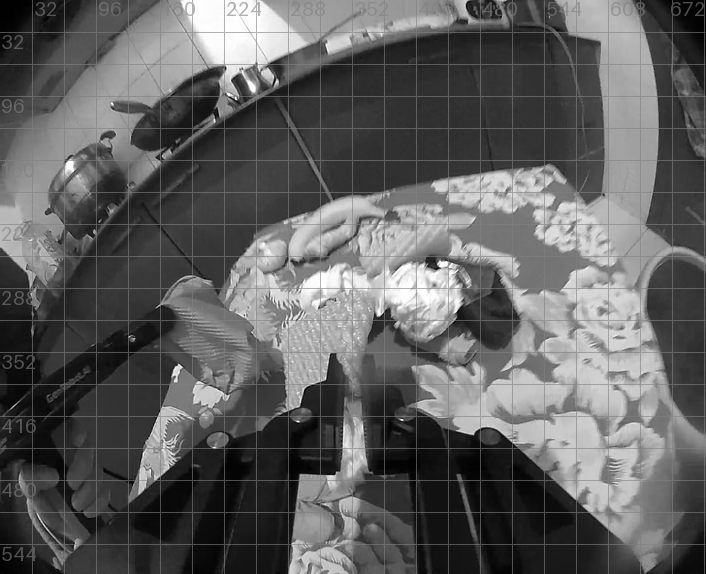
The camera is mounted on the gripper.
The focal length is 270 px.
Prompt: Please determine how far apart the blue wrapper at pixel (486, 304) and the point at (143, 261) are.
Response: 73.4 centimeters

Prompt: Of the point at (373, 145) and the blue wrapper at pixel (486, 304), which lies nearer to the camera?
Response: The blue wrapper at pixel (486, 304)

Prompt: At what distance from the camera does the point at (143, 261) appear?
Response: 54.3 centimeters

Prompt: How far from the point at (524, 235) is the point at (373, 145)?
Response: 42.8 centimeters

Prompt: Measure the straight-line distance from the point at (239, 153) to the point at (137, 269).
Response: 40.5 centimeters

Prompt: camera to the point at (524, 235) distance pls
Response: 24.5 centimeters

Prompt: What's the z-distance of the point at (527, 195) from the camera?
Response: 28.4 centimeters

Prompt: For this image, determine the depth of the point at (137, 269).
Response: 54.7 centimeters

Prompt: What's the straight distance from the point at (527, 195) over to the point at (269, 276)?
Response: 38.2 centimeters

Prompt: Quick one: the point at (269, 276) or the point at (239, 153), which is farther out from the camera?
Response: The point at (239, 153)

